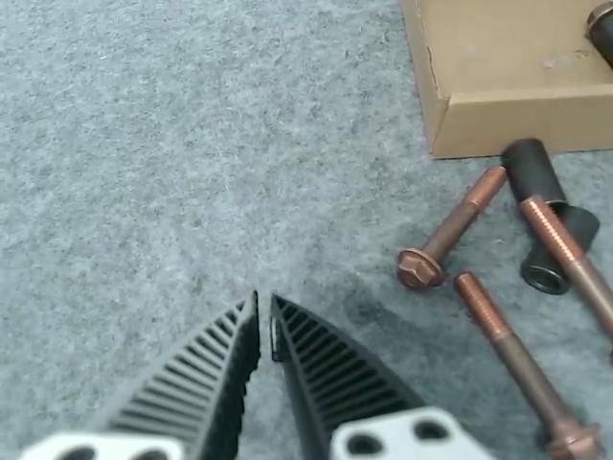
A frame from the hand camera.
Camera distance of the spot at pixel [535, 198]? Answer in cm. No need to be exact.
16

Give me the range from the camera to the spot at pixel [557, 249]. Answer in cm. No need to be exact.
15

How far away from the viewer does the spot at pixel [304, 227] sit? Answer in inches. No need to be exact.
7

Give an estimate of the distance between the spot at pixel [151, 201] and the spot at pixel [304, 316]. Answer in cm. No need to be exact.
12

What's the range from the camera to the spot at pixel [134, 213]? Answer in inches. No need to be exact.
8

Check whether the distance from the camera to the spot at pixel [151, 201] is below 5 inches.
Nope.

